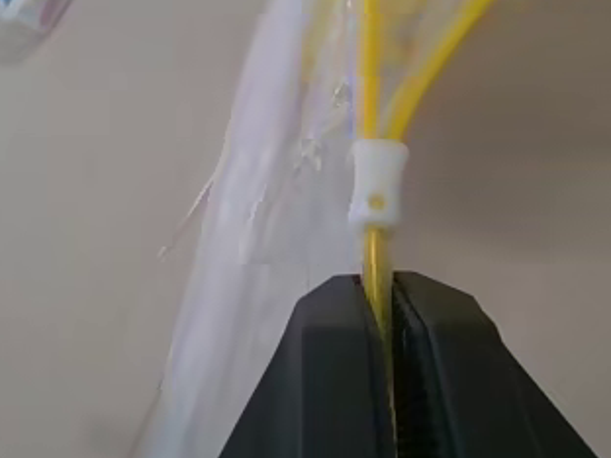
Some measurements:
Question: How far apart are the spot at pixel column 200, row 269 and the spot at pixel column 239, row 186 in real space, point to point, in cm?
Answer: Straight line: 2.6 cm.

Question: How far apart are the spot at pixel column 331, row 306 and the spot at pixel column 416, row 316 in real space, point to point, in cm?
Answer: Straight line: 0.9 cm.

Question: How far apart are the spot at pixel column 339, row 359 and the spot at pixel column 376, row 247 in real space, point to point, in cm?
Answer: Straight line: 2.3 cm.

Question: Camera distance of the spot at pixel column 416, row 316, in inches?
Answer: Roughly 3.1 in from the viewpoint.

